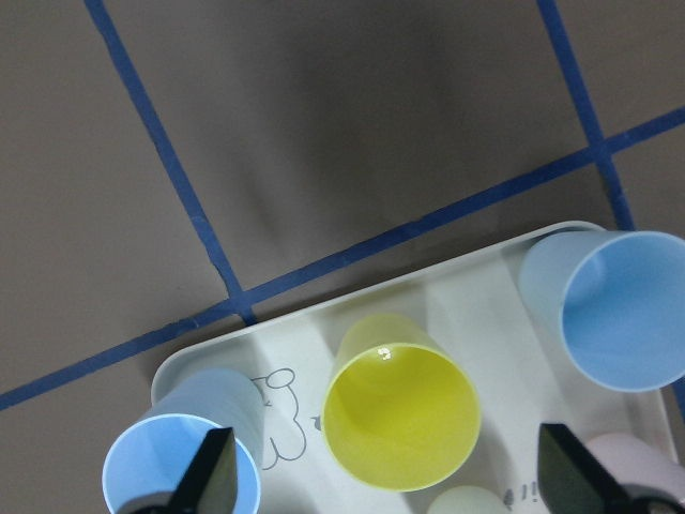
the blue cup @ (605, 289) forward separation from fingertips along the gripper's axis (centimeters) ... 13.7
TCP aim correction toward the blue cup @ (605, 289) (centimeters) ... right by 14.0; up by 2.4
